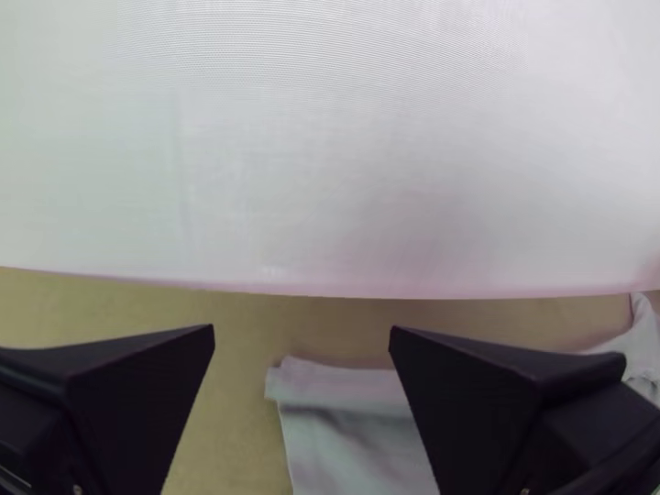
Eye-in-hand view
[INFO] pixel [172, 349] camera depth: 0.073 metres
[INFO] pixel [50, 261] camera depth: 0.200 metres
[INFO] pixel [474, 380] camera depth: 0.062 metres
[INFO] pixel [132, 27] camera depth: 0.109 metres
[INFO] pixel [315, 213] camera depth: 0.214 metres
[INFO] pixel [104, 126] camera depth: 0.142 metres
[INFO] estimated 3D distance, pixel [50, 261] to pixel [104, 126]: 0.154 metres
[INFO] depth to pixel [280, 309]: 0.235 metres
